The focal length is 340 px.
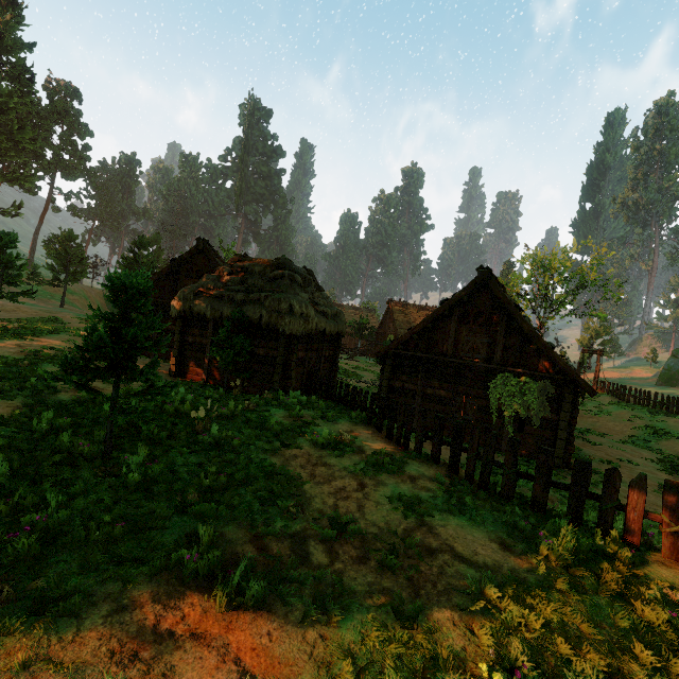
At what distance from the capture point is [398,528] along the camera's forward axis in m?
5.38

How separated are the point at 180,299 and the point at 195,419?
335 inches

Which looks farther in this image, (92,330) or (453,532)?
(92,330)

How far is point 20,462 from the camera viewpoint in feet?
19.1

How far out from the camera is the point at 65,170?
54.6 meters

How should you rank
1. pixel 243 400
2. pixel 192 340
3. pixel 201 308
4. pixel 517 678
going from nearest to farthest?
1. pixel 517 678
2. pixel 243 400
3. pixel 201 308
4. pixel 192 340

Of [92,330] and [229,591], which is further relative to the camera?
[92,330]

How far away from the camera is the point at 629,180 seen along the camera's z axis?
7800 centimetres

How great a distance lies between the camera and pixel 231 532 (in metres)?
4.85

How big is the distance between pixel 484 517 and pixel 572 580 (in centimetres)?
166

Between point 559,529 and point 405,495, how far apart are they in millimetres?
2713

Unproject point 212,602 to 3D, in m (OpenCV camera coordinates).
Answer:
(-1.36, 2.82, 3.65)

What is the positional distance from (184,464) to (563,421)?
1382cm

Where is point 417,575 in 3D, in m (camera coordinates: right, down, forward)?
(1.01, 3.07, 4.42)

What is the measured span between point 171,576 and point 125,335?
400 cm

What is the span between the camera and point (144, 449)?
6398 mm

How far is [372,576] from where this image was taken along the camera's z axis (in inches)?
171

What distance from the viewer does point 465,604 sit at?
4000 mm

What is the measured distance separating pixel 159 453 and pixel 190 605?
13.1 ft

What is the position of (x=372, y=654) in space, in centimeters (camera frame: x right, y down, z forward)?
(33, 308, 333)

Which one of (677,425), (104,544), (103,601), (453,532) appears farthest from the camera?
(677,425)

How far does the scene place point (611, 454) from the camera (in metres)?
16.8
